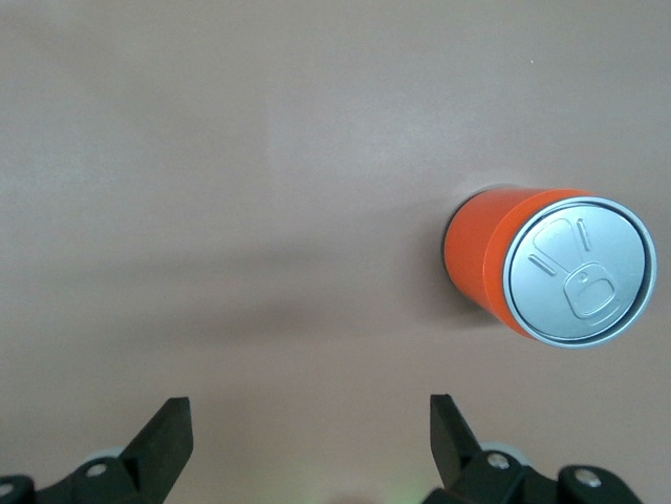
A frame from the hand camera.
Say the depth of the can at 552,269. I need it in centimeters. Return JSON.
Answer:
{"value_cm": 42.6}
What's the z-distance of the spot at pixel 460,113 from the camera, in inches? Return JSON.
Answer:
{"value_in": 23.4}
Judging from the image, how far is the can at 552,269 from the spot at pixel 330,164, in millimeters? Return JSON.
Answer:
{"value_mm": 332}
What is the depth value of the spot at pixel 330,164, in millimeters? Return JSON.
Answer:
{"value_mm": 605}
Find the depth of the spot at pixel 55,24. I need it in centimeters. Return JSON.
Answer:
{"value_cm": 56.9}
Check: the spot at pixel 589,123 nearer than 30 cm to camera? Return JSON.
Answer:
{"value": false}
